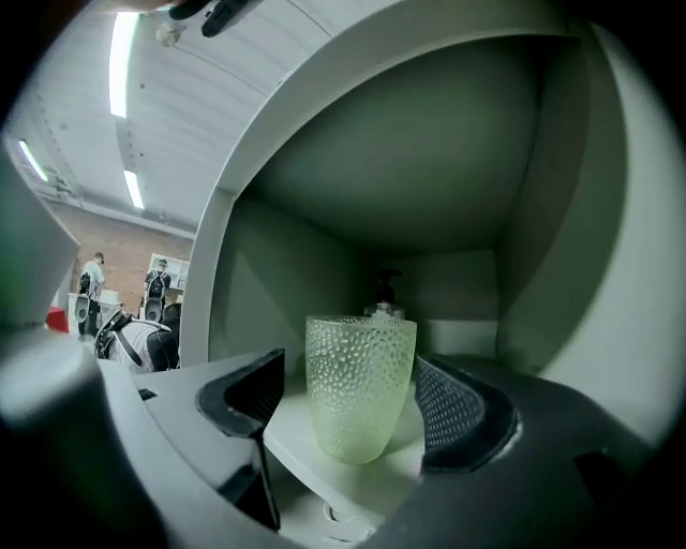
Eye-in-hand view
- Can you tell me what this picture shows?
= A wide-angle view of a gripper with its dark jaws around a pale green textured cup in a shelf compartment, with a pump bottle behind it and people wearing backpack-like gear in a large room to the left.
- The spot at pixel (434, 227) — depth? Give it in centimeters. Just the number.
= 22.5
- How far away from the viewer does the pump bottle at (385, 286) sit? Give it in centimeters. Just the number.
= 28.1
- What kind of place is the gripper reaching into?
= A pale, box-like shelf compartment
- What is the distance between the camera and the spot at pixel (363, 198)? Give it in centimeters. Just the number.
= 17.9
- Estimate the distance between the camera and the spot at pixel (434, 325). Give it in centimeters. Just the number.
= 32.8
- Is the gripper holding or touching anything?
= Its jaws are on either side of a pale green, bumpy-textured cup, seemingly gripping it or about to.
